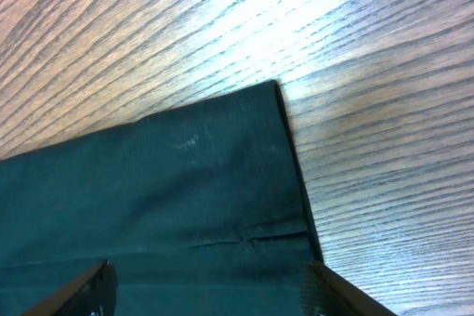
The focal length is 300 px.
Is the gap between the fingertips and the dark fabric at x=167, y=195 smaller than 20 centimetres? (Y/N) Y
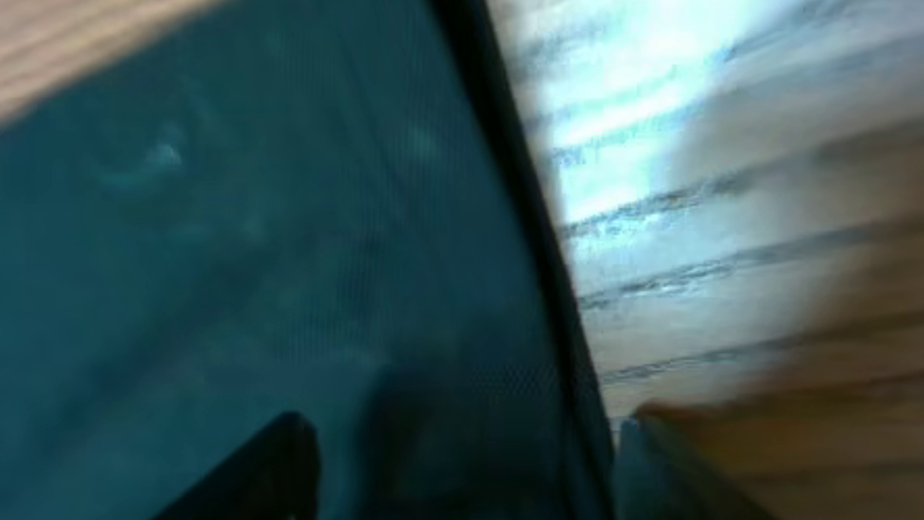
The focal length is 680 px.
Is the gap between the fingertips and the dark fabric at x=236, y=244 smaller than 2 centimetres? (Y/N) N
